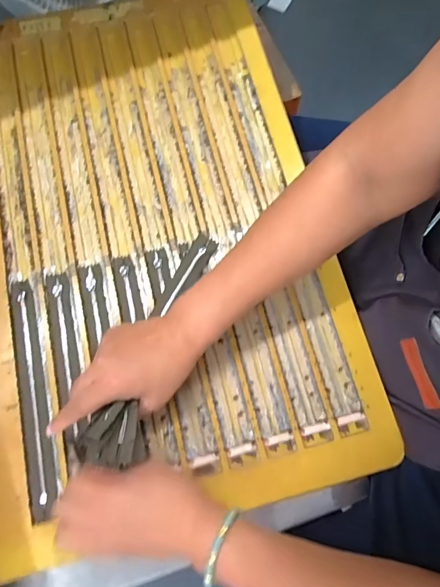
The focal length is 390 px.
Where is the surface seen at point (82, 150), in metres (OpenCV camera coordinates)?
(-0.183, -0.191, 0.505)

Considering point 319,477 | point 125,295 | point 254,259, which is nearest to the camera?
point 254,259

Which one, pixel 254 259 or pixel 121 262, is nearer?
pixel 254 259

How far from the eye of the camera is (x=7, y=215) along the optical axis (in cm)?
48.8

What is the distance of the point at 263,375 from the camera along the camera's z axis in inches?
17.34

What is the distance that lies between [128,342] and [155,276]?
121mm

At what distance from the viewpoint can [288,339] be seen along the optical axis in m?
0.451

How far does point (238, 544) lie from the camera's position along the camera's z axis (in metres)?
0.326

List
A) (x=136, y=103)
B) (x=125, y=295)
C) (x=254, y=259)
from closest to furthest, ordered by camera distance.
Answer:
1. (x=254, y=259)
2. (x=125, y=295)
3. (x=136, y=103)

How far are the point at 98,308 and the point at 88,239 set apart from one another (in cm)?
8.9

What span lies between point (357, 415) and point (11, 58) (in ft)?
2.165

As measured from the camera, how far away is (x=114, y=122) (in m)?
0.516

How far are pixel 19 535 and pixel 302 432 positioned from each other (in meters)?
0.305

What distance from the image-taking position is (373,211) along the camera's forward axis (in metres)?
0.333

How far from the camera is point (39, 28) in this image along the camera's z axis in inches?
21.49

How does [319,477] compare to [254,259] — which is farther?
[319,477]

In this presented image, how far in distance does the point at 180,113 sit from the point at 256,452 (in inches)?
17.24

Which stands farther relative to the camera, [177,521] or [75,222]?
[75,222]

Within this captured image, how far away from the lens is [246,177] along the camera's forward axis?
0.496 metres

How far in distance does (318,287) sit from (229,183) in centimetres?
17.5

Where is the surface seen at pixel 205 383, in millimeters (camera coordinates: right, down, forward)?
(-16, 100, 440)

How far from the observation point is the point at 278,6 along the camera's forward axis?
1341 millimetres

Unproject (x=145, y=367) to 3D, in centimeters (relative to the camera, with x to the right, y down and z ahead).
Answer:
(-6.6, 6.5, 35.2)
